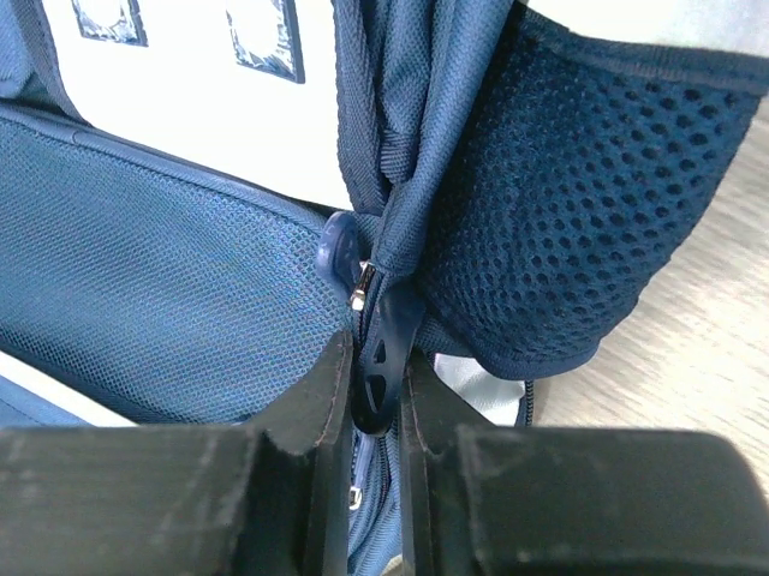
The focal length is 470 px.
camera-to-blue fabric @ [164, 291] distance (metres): 0.16
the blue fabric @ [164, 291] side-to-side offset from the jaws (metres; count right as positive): -0.07
